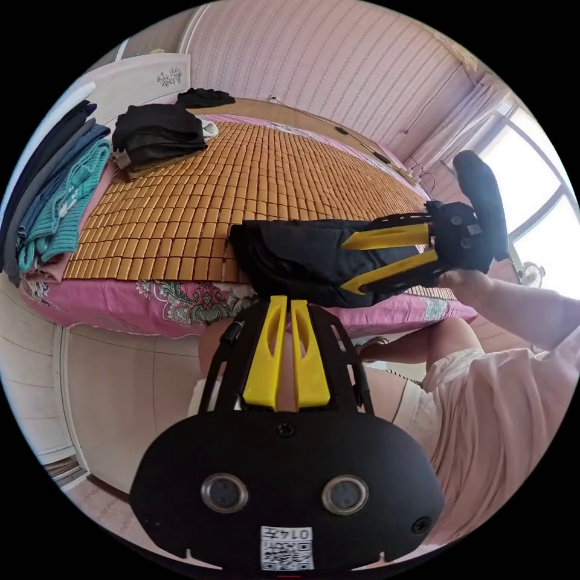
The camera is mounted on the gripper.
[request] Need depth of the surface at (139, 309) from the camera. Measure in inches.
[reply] About 8.3 in from the camera.
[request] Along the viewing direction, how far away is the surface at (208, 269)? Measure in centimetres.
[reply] The surface at (208, 269) sits about 24.1 cm away.
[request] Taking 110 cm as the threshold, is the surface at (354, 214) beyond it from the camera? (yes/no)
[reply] no
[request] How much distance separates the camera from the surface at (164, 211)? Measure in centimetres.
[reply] I'd say 24.9 cm.
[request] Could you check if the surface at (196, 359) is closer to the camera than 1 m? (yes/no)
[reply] yes
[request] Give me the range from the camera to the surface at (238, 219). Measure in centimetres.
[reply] Somewhere near 29.4 cm.
